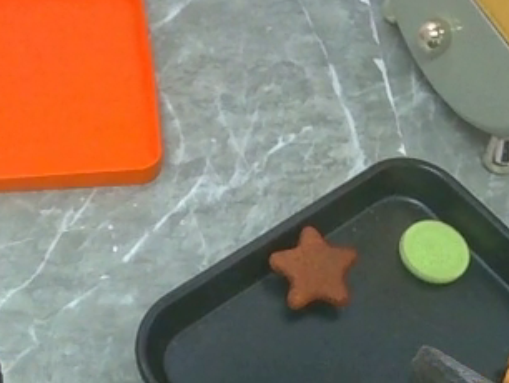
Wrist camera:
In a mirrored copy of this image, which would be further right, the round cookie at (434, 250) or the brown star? the brown star
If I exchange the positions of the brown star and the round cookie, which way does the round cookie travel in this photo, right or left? left
